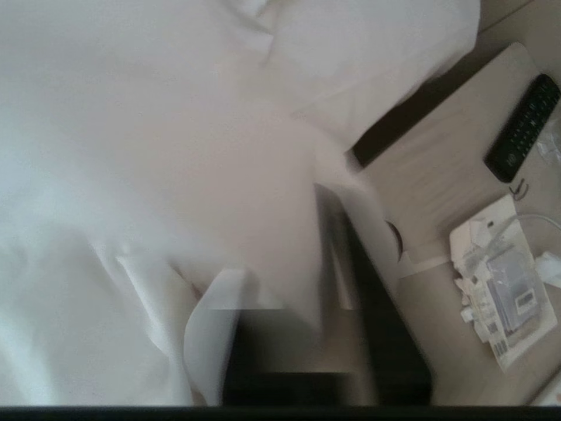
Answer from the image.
Q: Range to pixel [450, 42] (inches)?
A: 15.5 inches
Q: ok so pixel [424, 30] and pixel [552, 106], which one is further away from the camera in this shot
A: pixel [552, 106]
Q: How far into the scene is pixel [461, 301], counting from the camera (inches)?
A: 17.3 inches
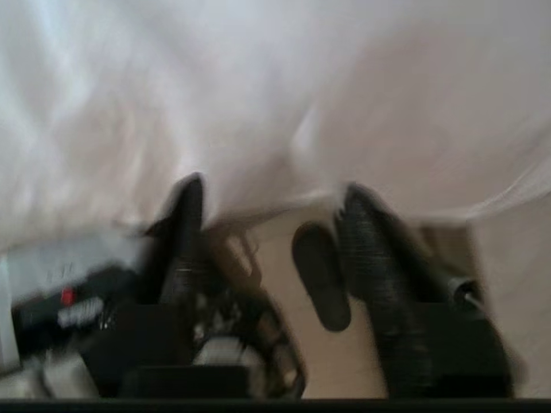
Q: Range to pixel [542, 277] (inches)?
A: 17.0 inches
Q: ok so pixel [527, 161] and pixel [73, 97], which one is further away from the camera in this shot
A: pixel [527, 161]
Q: How far into the scene is pixel [70, 152], counting from the camera (inches)?
A: 12.3 inches
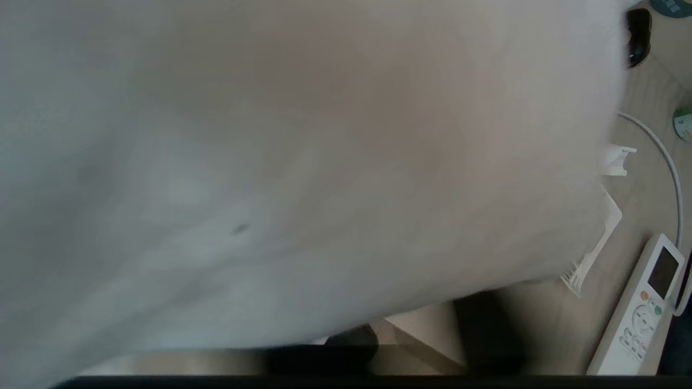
Q: Range to pixel [663, 311] (inches)?
A: 14.8 inches
Q: ok so pixel [674, 98] and pixel [623, 235], which one is further away from the camera in this shot
A: pixel [674, 98]
Q: How far into the scene is pixel [564, 289], counting from the camera (inches)?
A: 14.0 inches
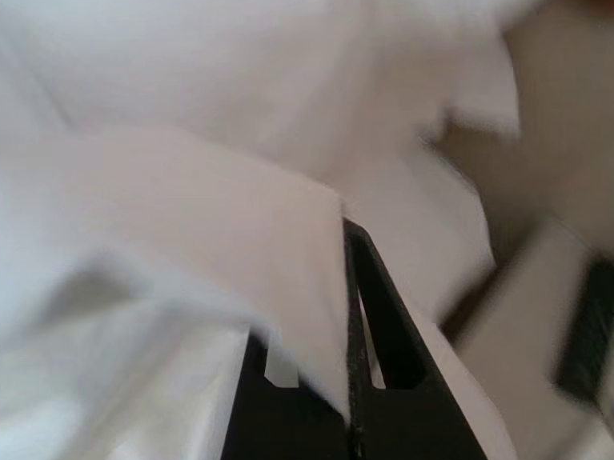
Q: Range to pixel [451, 88] (inches)?
A: 19.1 inches
Q: ok so pixel [455, 62] and pixel [521, 251], which one is further away from the camera in this shot
A: pixel [521, 251]
Q: How far into the scene is pixel [574, 451], counting from the camera (inches)?
A: 18.1 inches
